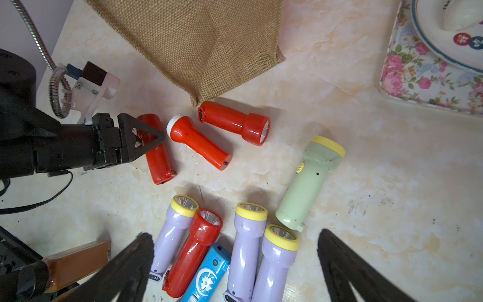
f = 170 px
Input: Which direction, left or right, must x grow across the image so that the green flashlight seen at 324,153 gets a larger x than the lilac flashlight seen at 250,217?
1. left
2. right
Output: 2
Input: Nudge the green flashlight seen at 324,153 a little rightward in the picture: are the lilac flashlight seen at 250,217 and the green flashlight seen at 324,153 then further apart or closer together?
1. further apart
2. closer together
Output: 1
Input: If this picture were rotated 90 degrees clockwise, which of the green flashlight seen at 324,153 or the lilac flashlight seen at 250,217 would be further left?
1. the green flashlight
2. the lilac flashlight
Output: 2
